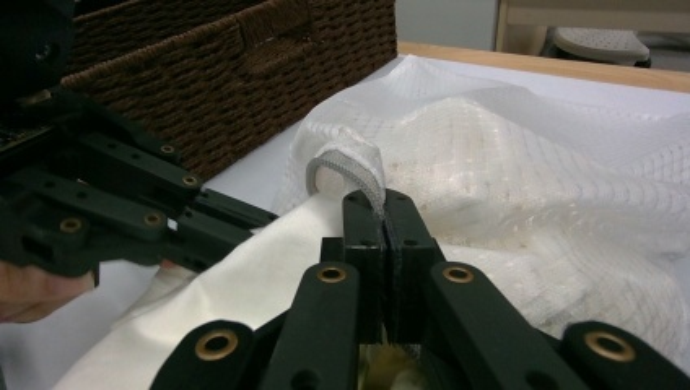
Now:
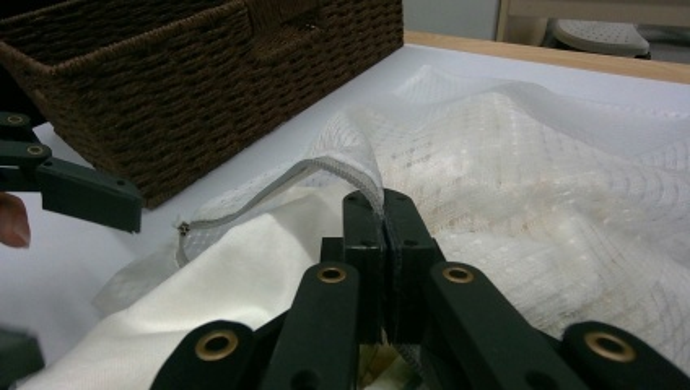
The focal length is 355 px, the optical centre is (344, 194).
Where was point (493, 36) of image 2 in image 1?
[493, 46]
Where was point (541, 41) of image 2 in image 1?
[540, 50]
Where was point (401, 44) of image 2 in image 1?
[394, 55]
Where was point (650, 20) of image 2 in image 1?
[649, 26]
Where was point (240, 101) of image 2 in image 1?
[233, 114]
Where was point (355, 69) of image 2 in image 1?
[349, 80]
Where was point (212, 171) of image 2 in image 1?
[206, 182]
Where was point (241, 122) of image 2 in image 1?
[235, 134]
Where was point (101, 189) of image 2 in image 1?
moved
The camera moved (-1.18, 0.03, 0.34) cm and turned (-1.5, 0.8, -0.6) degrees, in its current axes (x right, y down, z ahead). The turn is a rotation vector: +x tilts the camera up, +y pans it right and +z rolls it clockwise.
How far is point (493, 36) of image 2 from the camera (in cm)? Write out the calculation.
Match in image 1: (493, 46)
Lens distortion: small
Corrected for the turn = (493, 46) rotated by (1.5, -0.8, 0.6) degrees = (490, 37)
Shift in x = 490 - 493 = -3 px, too small to triangulate
Depth: about 132.9 cm
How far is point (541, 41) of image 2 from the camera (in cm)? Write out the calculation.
Match in image 1: (540, 50)
Lens distortion: small
Corrected for the turn = (540, 50) rotated by (1.5, -0.8, 0.6) degrees = (537, 42)
Shift in x = 537 - 541 = -4 px, too small to triangulate
Depth: about 164.4 cm
